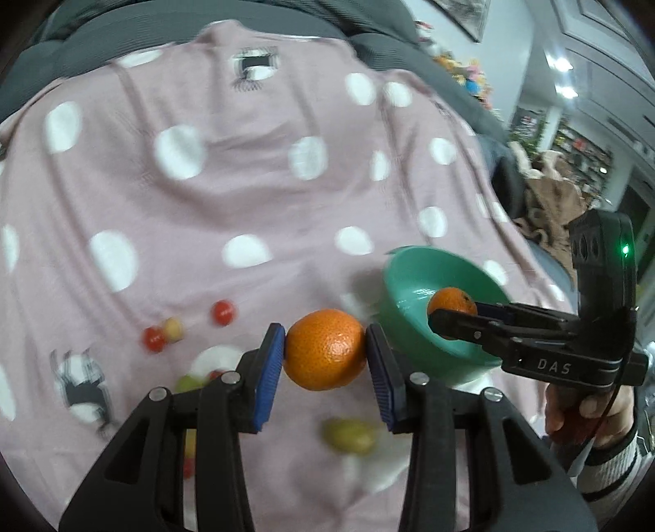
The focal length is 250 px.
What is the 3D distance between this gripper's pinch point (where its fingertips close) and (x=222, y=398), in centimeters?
7.4

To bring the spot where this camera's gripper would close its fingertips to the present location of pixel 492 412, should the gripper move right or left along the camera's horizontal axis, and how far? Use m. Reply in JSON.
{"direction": "right", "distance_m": 0.049}

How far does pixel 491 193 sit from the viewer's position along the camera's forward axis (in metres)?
0.567

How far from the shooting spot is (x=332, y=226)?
0.455 metres

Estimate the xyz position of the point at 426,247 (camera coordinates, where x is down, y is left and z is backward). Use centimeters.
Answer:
(-2.9, -14.6, -34.9)

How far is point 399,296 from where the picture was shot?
35.1 centimetres

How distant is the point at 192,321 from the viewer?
0.268 meters

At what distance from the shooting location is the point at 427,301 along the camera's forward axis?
36.7 centimetres

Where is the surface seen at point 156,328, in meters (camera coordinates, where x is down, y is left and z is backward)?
(0.070, 0.196, -0.232)

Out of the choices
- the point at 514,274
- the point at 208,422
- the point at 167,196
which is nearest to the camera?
the point at 208,422

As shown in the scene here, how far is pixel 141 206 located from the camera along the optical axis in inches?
9.59

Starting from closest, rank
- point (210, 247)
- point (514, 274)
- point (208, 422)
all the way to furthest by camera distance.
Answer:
point (208, 422)
point (210, 247)
point (514, 274)

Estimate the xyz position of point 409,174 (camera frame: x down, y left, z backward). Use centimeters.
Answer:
(-20.3, -18.0, -50.7)

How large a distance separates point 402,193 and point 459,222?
0.492 feet

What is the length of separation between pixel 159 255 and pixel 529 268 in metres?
0.746

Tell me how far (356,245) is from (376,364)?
374mm

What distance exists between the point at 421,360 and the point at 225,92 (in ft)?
1.316

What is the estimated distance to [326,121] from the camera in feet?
1.166

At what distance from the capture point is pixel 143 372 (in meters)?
0.199

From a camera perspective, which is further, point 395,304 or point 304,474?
point 395,304

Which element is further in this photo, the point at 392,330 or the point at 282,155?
the point at 282,155

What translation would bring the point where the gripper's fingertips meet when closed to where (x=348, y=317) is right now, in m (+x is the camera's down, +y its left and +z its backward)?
(-0.009, -0.011, 0.005)

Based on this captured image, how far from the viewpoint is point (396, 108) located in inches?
18.21

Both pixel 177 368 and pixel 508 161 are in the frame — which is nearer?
pixel 177 368

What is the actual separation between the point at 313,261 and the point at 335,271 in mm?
53

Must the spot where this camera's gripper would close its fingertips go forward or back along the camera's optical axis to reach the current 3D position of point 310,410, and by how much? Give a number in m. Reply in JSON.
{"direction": "forward", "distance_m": 0.087}

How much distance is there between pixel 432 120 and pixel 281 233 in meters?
0.465
